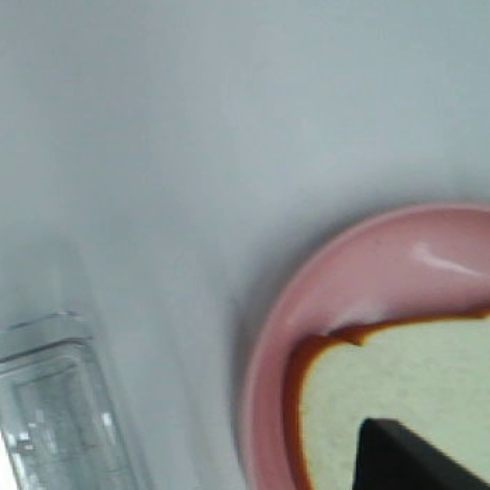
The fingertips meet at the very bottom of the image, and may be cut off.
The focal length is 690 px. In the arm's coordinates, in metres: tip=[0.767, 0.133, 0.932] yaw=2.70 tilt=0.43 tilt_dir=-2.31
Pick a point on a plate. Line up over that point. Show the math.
Plate: at (427, 258)
Where the gripper would land: (80, 377)
Error right in the picture ≈ 0.165 m
Error up in the picture ≈ 0.059 m
Picture right, in the arm's axes = (cos(yaw), sin(yaw)) = (cos(2.70), sin(2.70)) = (-0.904, 0.427)
Picture up, in the arm's axes = (-sin(yaw), cos(yaw)) = (-0.427, -0.904)
Move = error right × picture right + error up × picture up = 0.165 × (-0.904, 0.427) + 0.059 × (-0.427, -0.904) = (-0.174, 0.017) m
New position = tip + move = (0.767, 0.133) + (-0.174, 0.017) = (0.593, 0.150) m
Distance to move = √((-0.174)² + 0.017²) = 0.175 m
Already lined up (within 0.02 m)? 0.175 ≥ 0.02, so no
